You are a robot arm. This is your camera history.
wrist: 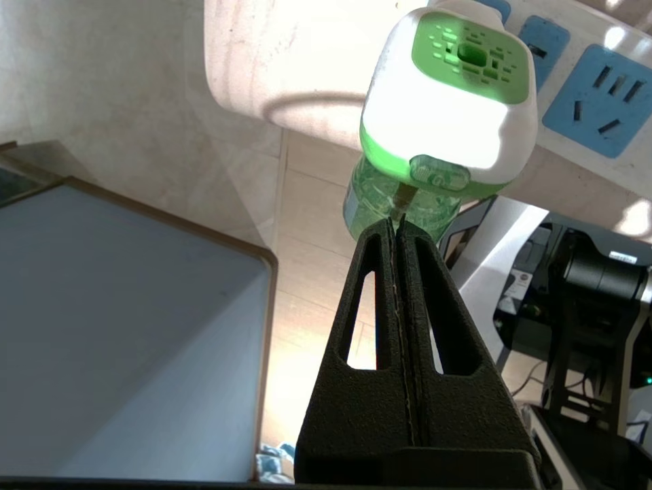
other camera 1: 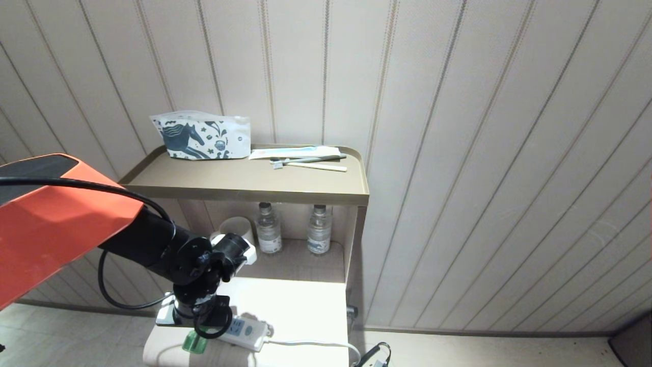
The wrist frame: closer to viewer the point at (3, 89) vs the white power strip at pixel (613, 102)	The white power strip at pixel (613, 102)
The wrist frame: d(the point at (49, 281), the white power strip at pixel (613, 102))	127.1cm
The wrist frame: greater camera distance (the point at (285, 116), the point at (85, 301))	The point at (85, 301)
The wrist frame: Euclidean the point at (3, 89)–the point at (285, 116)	167.0cm
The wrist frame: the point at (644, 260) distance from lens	71.0cm
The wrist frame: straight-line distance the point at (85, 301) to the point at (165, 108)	55.7cm
